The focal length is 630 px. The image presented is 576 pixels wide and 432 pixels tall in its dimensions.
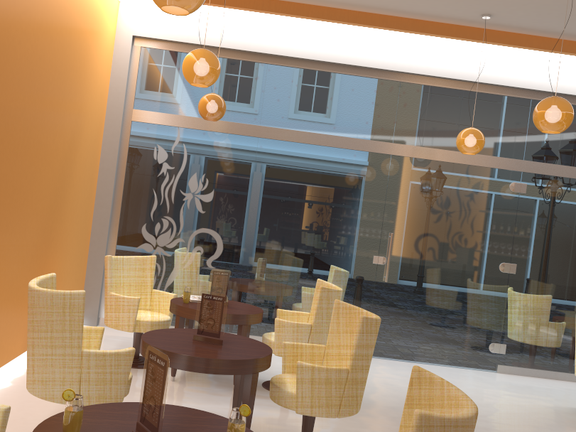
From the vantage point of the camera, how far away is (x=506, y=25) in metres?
7.12

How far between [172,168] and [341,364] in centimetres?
390

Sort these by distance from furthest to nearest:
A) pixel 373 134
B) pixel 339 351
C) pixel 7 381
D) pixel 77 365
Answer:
pixel 373 134 > pixel 7 381 > pixel 339 351 > pixel 77 365

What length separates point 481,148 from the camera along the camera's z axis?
6.80 m

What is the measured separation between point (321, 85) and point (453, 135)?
5.69ft

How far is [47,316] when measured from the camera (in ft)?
11.5

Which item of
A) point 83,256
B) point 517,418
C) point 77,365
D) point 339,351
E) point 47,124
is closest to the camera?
point 77,365

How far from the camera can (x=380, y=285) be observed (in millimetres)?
7763

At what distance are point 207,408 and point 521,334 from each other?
15.1ft

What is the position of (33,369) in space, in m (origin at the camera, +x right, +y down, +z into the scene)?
(-1.48, 0.89, 3.61)

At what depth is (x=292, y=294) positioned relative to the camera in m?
7.68

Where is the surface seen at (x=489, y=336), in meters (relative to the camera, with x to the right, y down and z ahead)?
(2.49, 1.49, 7.87)

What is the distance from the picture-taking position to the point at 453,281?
783cm

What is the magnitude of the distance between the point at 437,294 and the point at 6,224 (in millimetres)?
5137

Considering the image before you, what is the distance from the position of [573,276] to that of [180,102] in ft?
17.4

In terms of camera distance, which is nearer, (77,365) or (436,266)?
(77,365)

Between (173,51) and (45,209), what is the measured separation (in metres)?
2.89

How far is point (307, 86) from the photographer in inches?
303

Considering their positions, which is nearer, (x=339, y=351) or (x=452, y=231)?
(x=339, y=351)

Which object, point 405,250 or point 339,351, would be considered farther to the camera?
point 405,250

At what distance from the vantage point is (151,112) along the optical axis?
7.54 meters

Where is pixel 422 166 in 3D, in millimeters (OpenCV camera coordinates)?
(1643, -605, 7798)

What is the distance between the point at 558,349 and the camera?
7.93 meters
